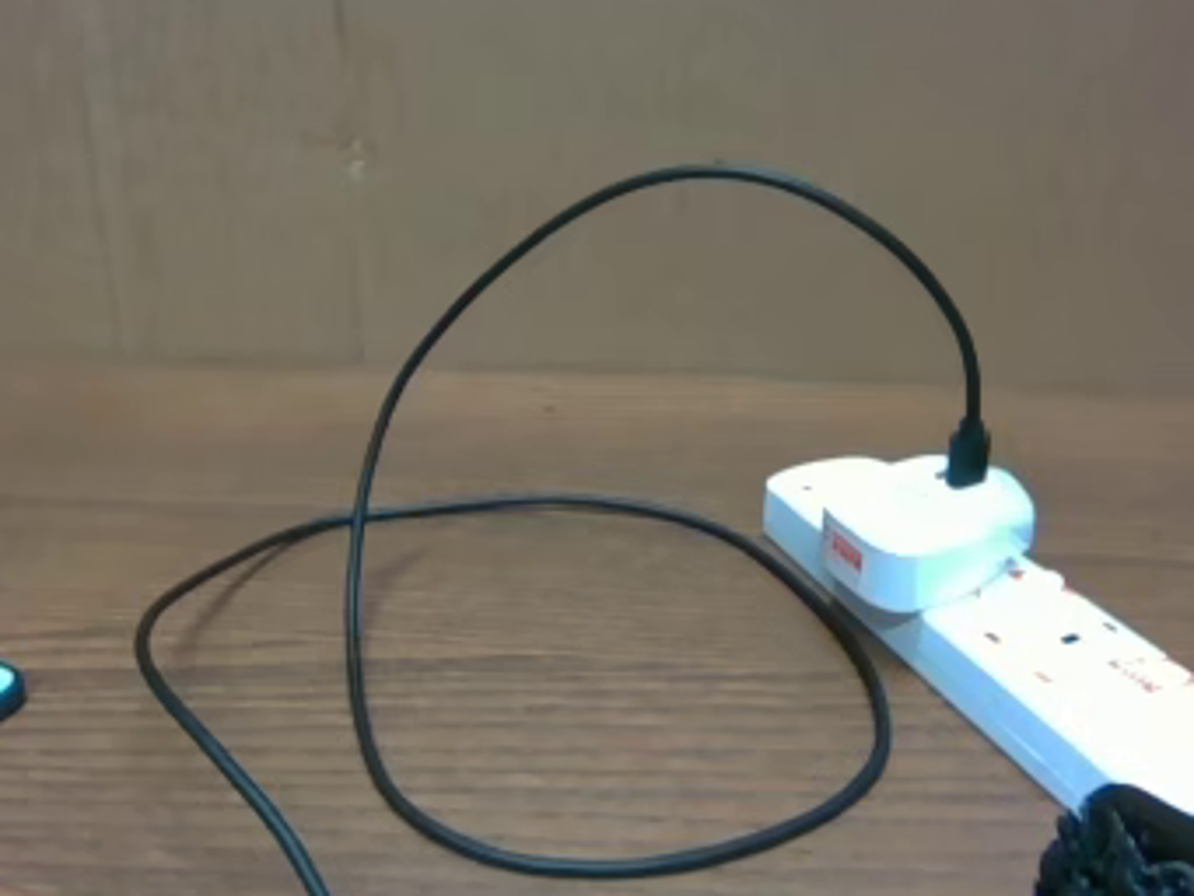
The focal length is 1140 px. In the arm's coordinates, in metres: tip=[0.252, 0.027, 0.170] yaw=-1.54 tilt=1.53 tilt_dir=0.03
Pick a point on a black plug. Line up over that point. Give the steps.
Black plug: pixel (971, 463)
Where the gripper would land: below the image
Error right in the image ≈ 0.152 m
Error up in the image ≈ 0.275 m
Image right, in the arm's axes = (cos(yaw), sin(yaw)) = (cos(-1.54), sin(-1.54)) = (0.031, -1.000)
Image up, in the arm's axes = (-sin(yaw), cos(yaw)) = (1.000, 0.031)
Move = error right × image right + error up × image up = 0.152 × (0.031, -1.000) + 0.275 × (1.000, 0.031) = (0.280, -0.143) m
Target = tip + move = (0.252, 0.027) + (0.280, -0.143) = (0.532, -0.116) m
Length of the move = √(0.280² + (-0.143)²) = 0.314 m
Lined up already (within 0.02 m)? 0.314 ≥ 0.02, so no
